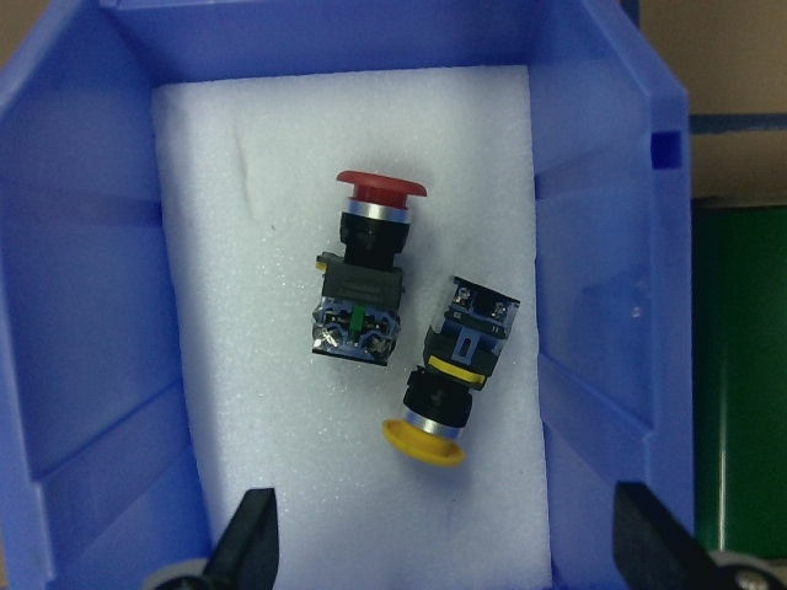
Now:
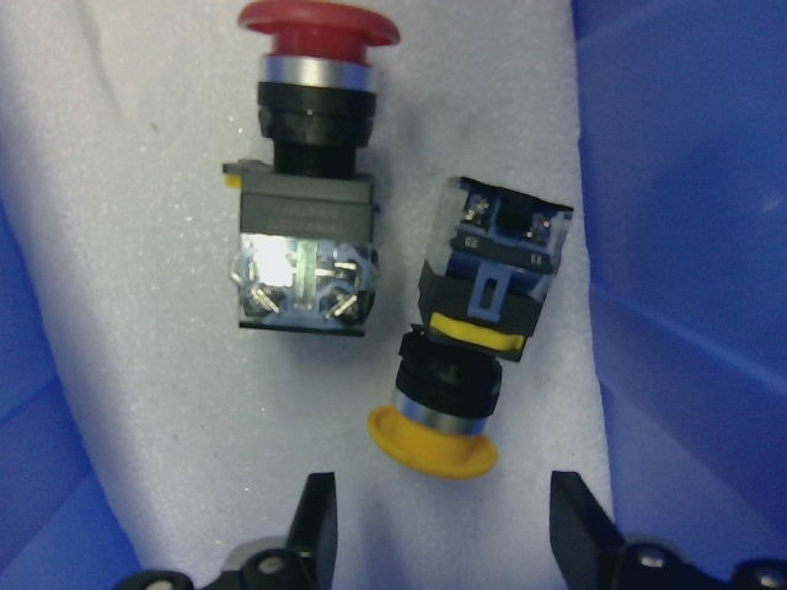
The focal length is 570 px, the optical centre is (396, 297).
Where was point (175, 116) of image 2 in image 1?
[285, 221]
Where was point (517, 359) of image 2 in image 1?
[479, 389]
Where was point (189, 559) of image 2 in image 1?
hidden
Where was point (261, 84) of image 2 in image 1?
[344, 213]
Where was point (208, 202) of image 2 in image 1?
[297, 275]
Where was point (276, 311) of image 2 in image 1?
[334, 345]
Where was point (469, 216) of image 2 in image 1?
[457, 300]
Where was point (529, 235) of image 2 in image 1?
[493, 314]
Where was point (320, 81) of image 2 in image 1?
[378, 217]
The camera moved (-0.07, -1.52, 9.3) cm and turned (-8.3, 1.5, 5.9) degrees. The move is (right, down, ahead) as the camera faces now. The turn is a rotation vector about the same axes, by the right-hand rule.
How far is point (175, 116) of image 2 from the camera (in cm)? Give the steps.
In image 1: (285, 221)
Lens distortion: small
Without the rotation = (285, 221) rotated by (8.3, -1.5, -5.9) degrees = (254, 147)
Shift in x = 254 - 175 = 79 px
Pixels from centre = 254 - 396 = -142 px
Depth = (focal length × move right - pixels from centre × move ahead) / shift = (570 × (-0.07) - (-142) × 9.3) / 79 = (-39.9 - (-1320.6)) / 79 = 1280.7 / 79 = 16.2 cm
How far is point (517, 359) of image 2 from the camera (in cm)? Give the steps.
In image 1: (479, 389)
Lens distortion: small
Without the rotation = (479, 389) rotated by (8.3, -1.5, -5.9) degrees = (468, 298)
Shift in y = 298 - 359 = -61 px
Pixels from centre = 298 - 297 = 1 px
Depth = (focal length × move down - pixels from centre × move ahead) / shift = (570 × (-1.52) - 1 × 9.3) / (-61) = (-866.4 - 9.3) / (-61) = -875.7 / (-61) = 14.4 cm
